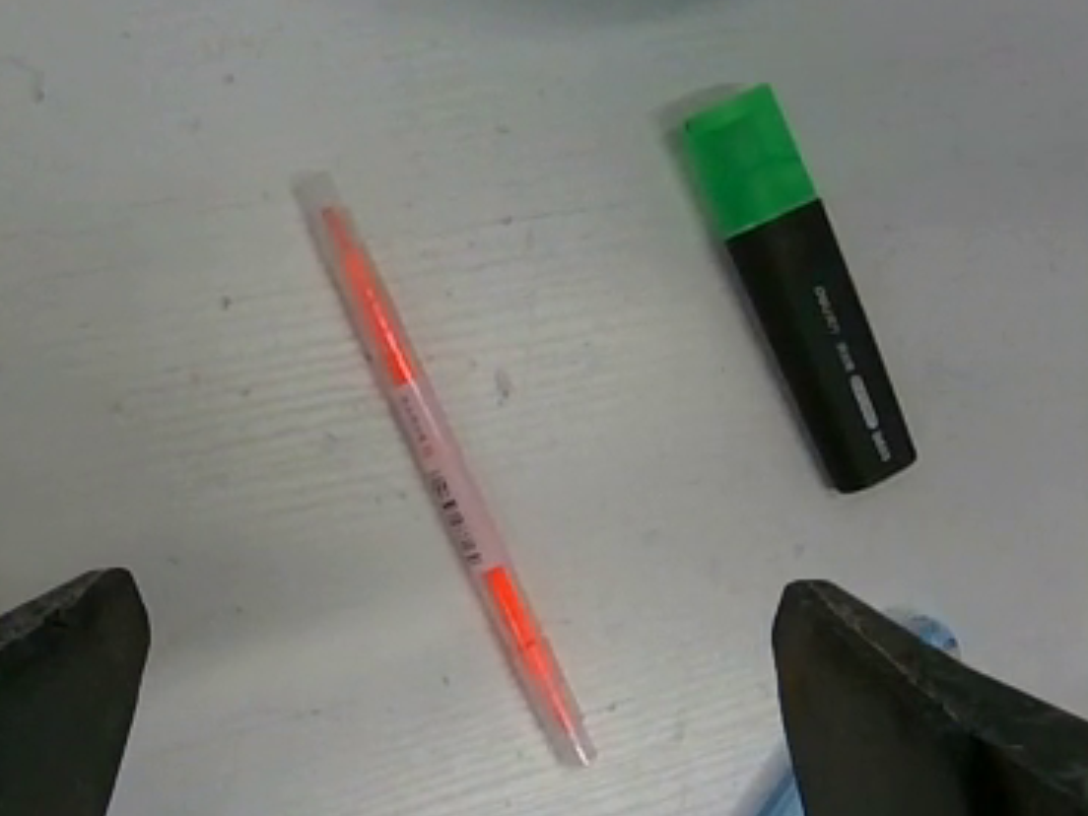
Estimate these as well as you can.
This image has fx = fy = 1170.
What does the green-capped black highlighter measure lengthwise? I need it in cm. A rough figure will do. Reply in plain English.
At its longest, the green-capped black highlighter measures roughly 10 centimeters.
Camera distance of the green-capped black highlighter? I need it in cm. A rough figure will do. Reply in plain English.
Seen from the camera, the green-capped black highlighter lies at a depth of 29 centimeters.
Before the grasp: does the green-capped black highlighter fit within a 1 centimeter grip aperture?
No.
